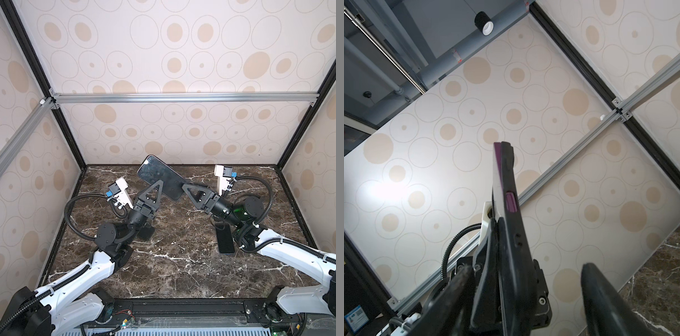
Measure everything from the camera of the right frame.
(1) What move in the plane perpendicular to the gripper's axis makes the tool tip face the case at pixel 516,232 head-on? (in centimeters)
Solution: 0.6 cm left and 1.3 cm up.
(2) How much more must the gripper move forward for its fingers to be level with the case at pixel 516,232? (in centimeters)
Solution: 1.3 cm.
